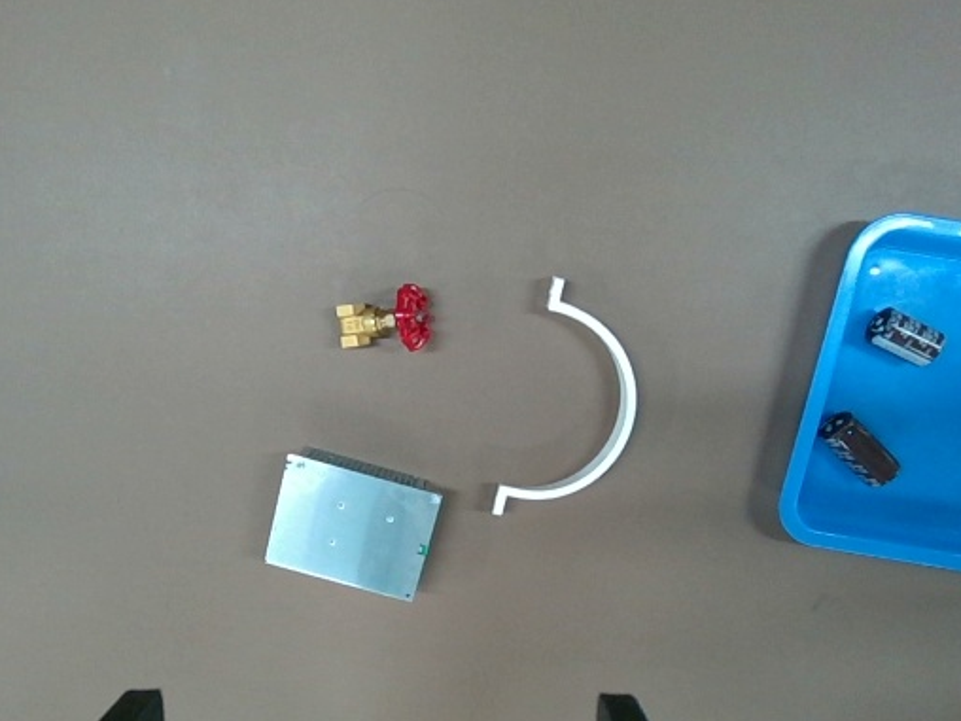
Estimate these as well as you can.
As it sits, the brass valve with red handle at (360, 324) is 46 millimeters tall.
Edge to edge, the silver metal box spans 128 millimeters.
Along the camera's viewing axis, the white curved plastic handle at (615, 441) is 592 millimeters out.
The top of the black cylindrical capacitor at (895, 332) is 36 millimeters above the work surface.
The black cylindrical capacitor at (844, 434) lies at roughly 578 millimeters from the camera.
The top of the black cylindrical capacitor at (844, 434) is 34 millimeters above the work surface.
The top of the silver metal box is 37 millimeters above the work surface.
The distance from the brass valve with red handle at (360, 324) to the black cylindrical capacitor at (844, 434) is 394 millimeters.
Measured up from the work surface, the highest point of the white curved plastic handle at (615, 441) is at 26 millimeters.
